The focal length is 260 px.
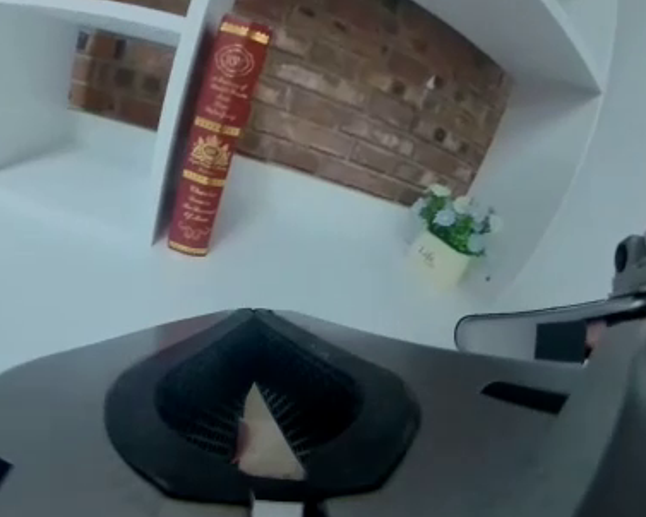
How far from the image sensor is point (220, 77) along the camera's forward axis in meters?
0.180

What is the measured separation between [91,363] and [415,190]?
29.47 inches

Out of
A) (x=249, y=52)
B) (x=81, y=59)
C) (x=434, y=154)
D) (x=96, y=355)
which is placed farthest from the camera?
(x=434, y=154)

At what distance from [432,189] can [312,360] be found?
508 mm

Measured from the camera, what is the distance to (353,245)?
1.622 ft

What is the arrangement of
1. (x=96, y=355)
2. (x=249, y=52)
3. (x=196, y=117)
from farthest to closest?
(x=196, y=117) > (x=249, y=52) > (x=96, y=355)

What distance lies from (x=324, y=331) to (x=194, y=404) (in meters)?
0.053

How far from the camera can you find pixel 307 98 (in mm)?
472

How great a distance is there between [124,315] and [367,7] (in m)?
0.665

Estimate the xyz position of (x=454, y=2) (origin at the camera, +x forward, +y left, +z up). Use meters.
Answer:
(0.318, -0.276, 0.418)

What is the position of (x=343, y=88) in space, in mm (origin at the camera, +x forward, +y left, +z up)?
(481, -62, 353)

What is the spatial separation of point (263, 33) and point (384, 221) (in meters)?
0.512

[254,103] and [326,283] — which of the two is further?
[254,103]

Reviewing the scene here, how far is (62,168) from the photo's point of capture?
0.803ft

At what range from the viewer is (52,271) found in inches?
6.46

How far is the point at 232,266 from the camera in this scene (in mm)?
310

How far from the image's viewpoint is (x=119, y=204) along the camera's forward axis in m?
0.270

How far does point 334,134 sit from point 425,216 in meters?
0.261

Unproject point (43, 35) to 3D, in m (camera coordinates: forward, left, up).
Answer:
(0.126, 0.373, 0.294)

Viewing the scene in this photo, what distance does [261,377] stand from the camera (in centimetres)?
11.4

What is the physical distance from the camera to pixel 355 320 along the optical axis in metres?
0.338

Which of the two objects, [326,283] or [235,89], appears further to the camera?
[326,283]

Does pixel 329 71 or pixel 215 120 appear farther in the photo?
pixel 329 71
